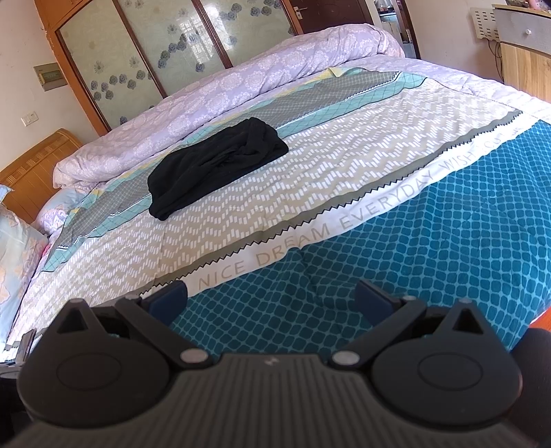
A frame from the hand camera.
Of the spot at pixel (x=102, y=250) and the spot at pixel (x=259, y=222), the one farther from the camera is the spot at pixel (x=102, y=250).
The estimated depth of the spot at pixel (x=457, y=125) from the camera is 30.4 cm.
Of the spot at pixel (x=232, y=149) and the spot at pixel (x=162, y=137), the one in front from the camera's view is the spot at pixel (x=232, y=149).
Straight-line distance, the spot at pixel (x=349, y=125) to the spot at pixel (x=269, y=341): 41.7 cm.
